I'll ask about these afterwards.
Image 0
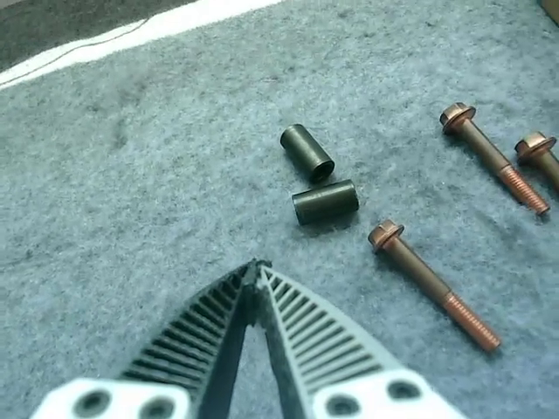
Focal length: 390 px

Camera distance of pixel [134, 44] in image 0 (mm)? 327 millimeters
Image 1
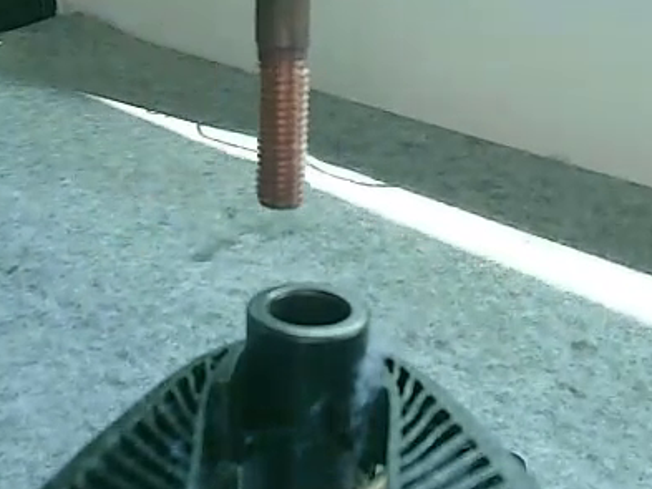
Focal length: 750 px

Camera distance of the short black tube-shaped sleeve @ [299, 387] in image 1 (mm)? 106 millimeters
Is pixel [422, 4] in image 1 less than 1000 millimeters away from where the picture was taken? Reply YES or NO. YES
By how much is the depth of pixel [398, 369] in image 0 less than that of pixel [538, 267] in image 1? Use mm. 304 millimeters
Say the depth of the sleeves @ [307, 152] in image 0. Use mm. 228 millimeters
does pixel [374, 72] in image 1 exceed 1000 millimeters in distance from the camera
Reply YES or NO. NO
